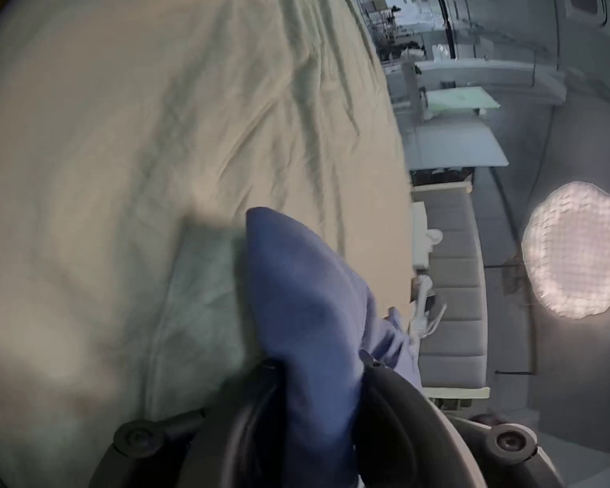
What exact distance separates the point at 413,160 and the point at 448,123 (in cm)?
127.0

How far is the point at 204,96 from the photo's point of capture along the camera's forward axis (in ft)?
0.235

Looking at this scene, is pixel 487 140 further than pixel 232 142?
Yes

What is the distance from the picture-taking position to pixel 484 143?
7.808ft

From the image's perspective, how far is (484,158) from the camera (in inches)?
87.60

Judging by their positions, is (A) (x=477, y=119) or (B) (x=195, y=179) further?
(A) (x=477, y=119)

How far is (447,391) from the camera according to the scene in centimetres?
71.3

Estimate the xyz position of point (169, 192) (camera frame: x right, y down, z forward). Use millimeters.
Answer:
(-43, -16, 64)

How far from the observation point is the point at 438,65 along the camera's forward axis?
3.706m

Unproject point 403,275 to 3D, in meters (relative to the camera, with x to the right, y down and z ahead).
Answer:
(0.285, 0.092, 0.616)

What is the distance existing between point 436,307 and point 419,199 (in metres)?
0.693

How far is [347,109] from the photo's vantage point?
23.7 centimetres

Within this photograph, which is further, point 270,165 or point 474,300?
point 474,300

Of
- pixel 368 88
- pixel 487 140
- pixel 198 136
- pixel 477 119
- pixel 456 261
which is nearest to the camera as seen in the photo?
pixel 198 136

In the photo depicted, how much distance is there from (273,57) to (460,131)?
12.962ft

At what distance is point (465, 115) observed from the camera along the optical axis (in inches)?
115.31

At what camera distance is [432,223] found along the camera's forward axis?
110.7 cm

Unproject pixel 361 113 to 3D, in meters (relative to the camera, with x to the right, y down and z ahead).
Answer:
(0.077, -0.192, 0.293)

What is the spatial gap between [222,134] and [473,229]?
1.281 meters

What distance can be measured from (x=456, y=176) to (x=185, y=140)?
4.706 metres

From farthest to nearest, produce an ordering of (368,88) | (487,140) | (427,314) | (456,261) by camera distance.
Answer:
(487,140)
(456,261)
(427,314)
(368,88)

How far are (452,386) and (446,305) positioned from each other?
0.378 m

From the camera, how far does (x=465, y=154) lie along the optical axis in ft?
7.915
